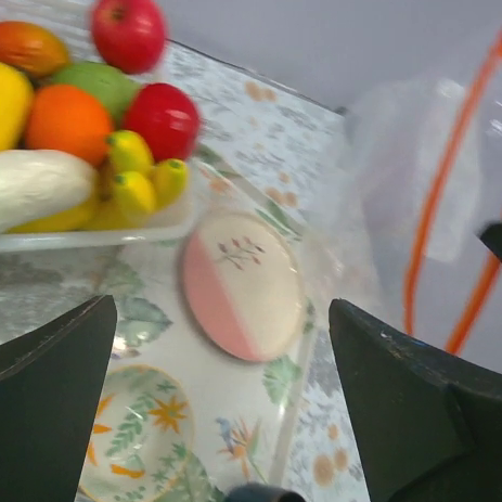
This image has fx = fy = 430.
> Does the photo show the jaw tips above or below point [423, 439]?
above
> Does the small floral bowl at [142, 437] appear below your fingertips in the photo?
yes
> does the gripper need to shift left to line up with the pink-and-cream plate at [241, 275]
no
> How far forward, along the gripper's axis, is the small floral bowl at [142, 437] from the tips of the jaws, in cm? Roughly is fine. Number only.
5
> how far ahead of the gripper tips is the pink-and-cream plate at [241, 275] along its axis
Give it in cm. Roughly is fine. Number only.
26
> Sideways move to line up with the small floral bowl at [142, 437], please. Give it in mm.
82 to the left
